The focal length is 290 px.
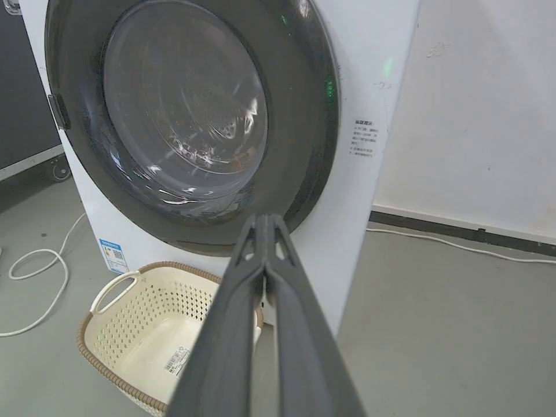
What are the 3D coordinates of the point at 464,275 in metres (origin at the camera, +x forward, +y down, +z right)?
(0.833, 0.191, 0.528)

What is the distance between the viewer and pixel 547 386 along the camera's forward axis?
573 mm

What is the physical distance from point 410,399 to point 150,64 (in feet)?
2.501

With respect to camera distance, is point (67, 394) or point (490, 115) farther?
point (490, 115)

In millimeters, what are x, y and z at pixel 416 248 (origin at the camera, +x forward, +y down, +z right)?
(931, 127, 438)

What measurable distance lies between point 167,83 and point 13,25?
963 mm

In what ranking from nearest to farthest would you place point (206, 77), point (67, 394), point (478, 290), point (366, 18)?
point (366, 18) → point (206, 77) → point (67, 394) → point (478, 290)

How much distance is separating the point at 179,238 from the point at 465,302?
72.9 centimetres

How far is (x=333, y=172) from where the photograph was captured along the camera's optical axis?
1.326ft

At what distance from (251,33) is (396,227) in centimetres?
85.8

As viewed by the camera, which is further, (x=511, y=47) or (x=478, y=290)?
(x=478, y=290)

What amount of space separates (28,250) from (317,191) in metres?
0.983

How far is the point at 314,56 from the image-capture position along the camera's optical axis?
0.988 ft

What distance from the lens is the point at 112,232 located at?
25.49 inches

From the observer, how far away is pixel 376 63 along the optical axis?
32.4cm

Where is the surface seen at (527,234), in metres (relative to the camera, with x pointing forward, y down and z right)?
(0.894, 0.079, 0.762)

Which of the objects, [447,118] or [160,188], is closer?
[160,188]

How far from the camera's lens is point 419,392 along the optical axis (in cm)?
56.3

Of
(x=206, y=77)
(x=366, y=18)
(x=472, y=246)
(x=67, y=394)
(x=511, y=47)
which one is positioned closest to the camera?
(x=366, y=18)

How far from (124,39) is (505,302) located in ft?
3.360

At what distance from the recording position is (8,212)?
101.5cm

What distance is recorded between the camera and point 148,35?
407 mm

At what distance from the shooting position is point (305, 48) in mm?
302
